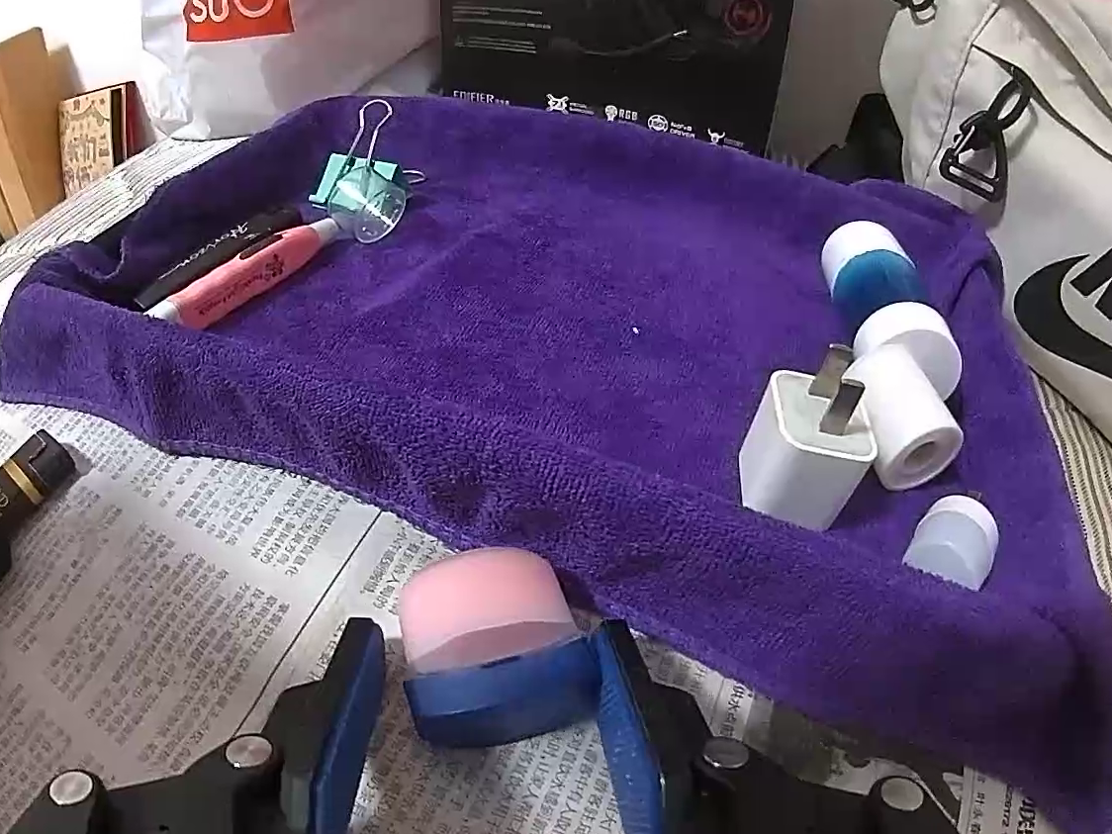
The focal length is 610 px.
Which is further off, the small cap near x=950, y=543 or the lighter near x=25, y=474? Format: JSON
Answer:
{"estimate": "lighter"}
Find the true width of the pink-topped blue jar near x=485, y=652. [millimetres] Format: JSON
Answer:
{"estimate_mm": 33}
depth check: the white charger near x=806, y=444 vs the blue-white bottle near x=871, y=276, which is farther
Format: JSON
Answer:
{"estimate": "blue-white bottle"}
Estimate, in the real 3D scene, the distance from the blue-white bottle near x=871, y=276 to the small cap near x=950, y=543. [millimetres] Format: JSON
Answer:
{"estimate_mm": 100}
